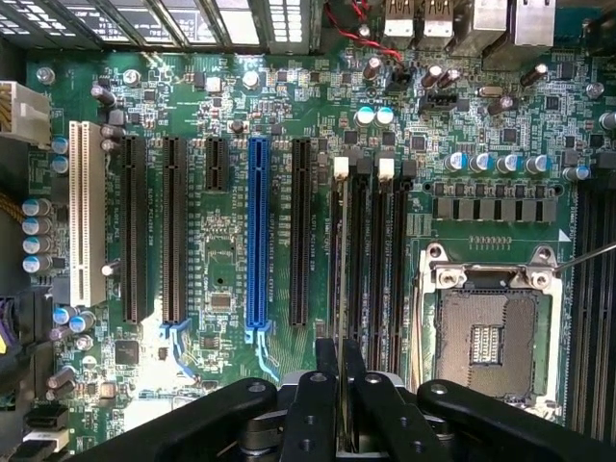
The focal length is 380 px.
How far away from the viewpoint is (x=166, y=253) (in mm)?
181

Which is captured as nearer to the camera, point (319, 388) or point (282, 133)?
point (319, 388)

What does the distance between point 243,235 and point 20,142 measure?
0.382 ft

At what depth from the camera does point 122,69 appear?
0.184 metres

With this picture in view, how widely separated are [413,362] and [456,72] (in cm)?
14.1

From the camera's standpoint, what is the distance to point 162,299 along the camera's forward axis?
0.597ft

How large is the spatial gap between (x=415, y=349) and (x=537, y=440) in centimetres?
11.3

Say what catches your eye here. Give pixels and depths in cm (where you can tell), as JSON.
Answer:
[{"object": "ram", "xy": [342, 279]}, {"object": "empty processor socket", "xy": [486, 337], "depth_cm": 19.0}, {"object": "white latch", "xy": [339, 168], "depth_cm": 17.0}]

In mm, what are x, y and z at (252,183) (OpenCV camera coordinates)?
(-26, -24, 179)

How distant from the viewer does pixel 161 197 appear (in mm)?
187

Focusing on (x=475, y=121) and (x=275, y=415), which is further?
(x=475, y=121)

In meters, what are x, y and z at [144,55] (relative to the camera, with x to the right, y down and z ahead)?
(-0.080, -0.088, 0.184)

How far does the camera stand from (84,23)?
160 mm

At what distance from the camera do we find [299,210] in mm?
182

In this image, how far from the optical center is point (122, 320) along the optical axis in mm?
181

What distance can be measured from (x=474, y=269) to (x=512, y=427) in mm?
116

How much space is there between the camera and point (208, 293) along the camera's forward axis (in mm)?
190

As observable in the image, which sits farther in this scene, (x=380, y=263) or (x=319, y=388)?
(x=380, y=263)
